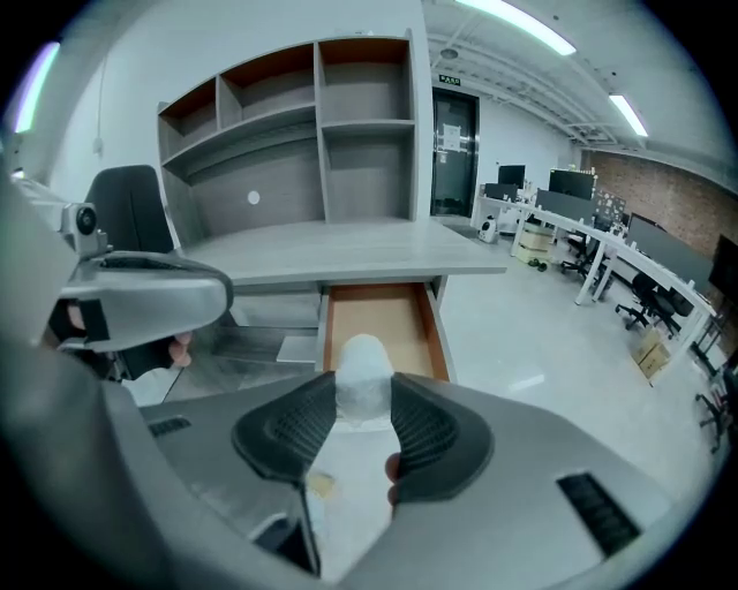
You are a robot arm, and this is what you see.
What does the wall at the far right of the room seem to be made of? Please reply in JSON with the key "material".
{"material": "brick"}
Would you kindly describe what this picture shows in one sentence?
A gripper holds a whitish object in front of a grey desk with shelves and an open drawer, in an office with more desks, monitors and chairs on the right.
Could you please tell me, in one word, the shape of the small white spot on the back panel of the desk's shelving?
Round
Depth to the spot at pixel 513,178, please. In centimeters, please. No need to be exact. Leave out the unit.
188
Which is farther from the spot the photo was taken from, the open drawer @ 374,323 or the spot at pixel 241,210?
spot at pixel 241,210
